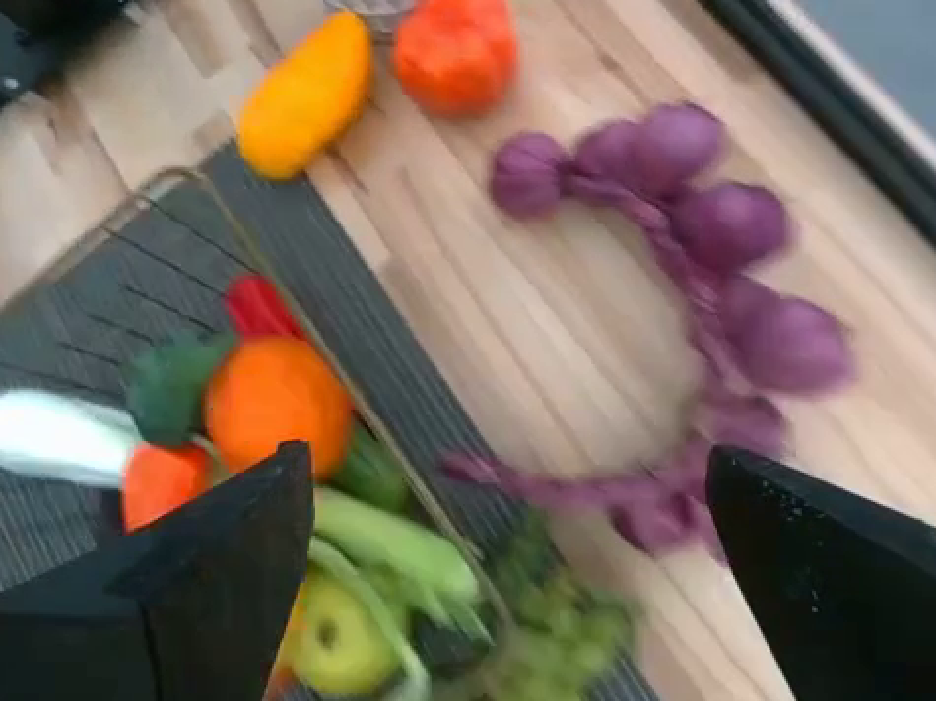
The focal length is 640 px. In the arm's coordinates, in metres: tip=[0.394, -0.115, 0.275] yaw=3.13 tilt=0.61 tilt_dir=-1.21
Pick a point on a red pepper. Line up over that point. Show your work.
Red pepper: pixel (261, 316)
Where the gripper would land: (584, 482)
Offset right in the image ≈ -0.190 m
Offset up in the image ≈ 0.099 m
Image right, in the arm's axes = (cos(yaw), sin(yaw)) = (cos(3.13), sin(3.13)) = (-1.000, 0.012)
Image up, in the arm's axes = (-sin(yaw), cos(yaw)) = (-0.012, -1.000)
Move = offset right · image right + offset up · image up = -0.190 · (-1.000, 0.012) + 0.099 · (-0.012, -1.000) = (0.189, -0.101) m
Target = tip + move = (0.394, -0.115) + (0.189, -0.101) = (0.583, -0.216) m
Distance to move = √(0.189² + (-0.101)²) = 0.214 m
Lined up before moving (within 0.02 m)? 0.214 ≥ 0.02, so no
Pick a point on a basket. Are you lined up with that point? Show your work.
Basket: pixel (131, 292)
Where the gripper would land: (584, 482)
Offset right in the image ≈ -0.318 m
Offset up in the image ≈ 0.133 m
Image right, in the arm's axes = (cos(yaw), sin(yaw)) = (cos(3.13), sin(3.13)) = (-1.000, 0.012)
Image up, in the arm's axes = (-sin(yaw), cos(yaw)) = (-0.012, -1.000)
Move = offset right · image right + offset up · image up = -0.318 · (-1.000, 0.012) + 0.133 · (-0.012, -1.000) = (0.316, -0.137) m
Target = tip + move = (0.394, -0.115) + (0.316, -0.137) = (0.710, -0.252) m
Distance to move = √(0.316² + (-0.137)²) = 0.344 m
Lined up (within 0.02 m)? 0.344 ≥ 0.02, so no
